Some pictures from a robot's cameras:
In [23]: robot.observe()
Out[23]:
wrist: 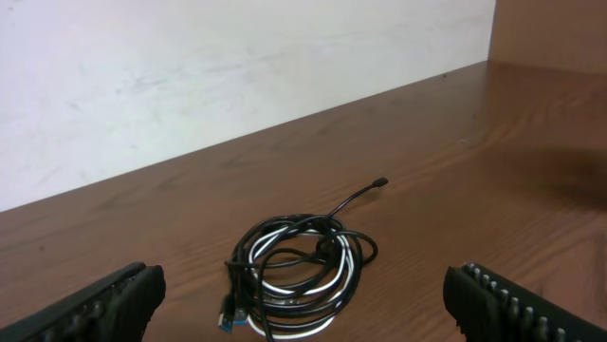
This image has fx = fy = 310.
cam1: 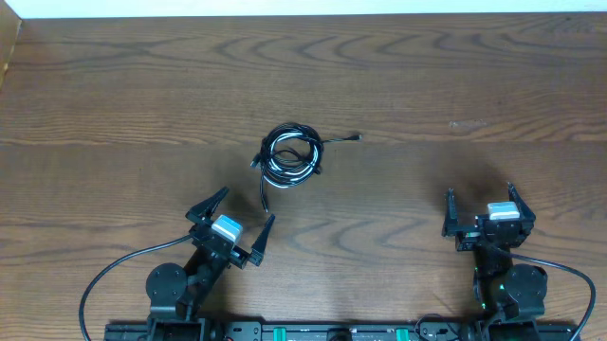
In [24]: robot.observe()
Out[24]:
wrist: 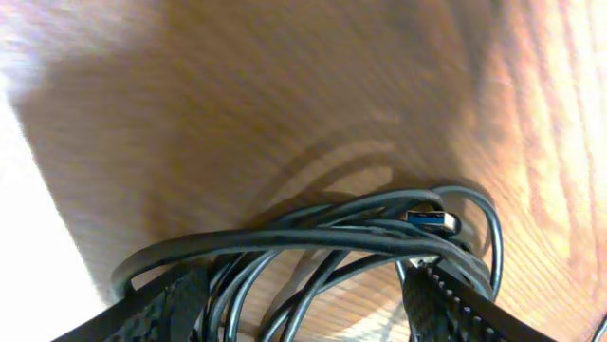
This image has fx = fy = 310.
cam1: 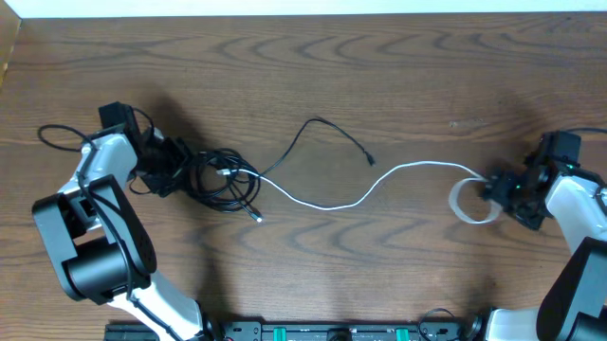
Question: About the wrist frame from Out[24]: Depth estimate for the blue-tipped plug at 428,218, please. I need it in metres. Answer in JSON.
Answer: {"value_m": 0.117}

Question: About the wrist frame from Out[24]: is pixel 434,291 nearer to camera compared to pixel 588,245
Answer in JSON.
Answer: {"value": true}

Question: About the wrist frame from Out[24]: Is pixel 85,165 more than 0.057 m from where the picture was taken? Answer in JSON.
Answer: {"value": true}

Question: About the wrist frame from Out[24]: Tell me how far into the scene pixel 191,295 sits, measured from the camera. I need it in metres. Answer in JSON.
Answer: {"value_m": 0.092}

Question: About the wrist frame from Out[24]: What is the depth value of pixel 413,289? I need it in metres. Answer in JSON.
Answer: {"value_m": 0.097}

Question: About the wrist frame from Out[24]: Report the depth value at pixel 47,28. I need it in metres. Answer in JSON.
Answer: {"value_m": 0.059}

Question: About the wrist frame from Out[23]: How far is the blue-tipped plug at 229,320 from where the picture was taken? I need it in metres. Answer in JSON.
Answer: {"value_m": 0.276}

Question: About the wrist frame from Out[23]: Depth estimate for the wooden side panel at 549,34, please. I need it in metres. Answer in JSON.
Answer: {"value_m": 0.794}

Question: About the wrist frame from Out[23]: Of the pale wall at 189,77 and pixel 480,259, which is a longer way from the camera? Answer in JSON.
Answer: {"value": "pale wall at 189,77"}

